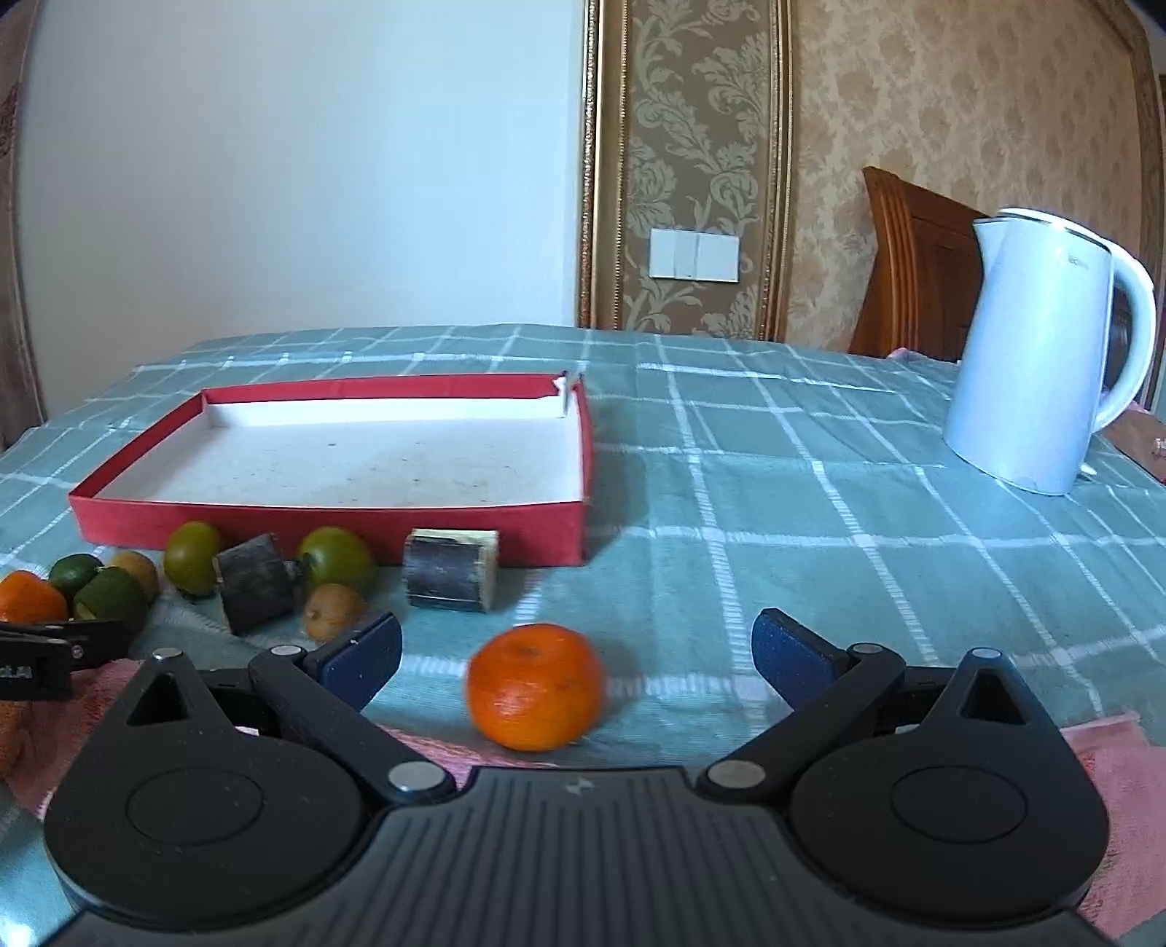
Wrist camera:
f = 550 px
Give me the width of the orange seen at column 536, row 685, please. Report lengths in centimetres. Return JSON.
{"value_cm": 4.3}
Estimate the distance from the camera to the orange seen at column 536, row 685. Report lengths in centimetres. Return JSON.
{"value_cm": 15.2}
